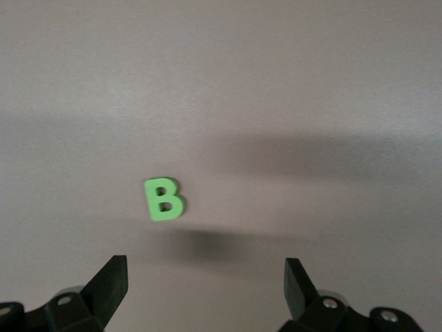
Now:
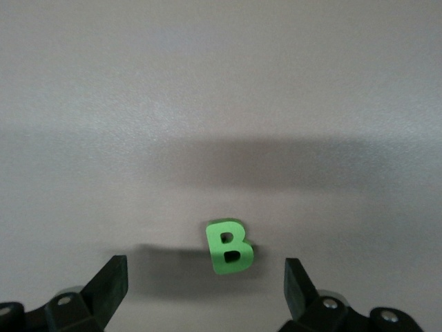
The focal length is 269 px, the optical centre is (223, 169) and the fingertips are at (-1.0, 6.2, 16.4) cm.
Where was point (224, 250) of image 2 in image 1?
[158, 201]
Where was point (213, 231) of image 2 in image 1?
[150, 186]
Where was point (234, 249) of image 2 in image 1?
[166, 201]
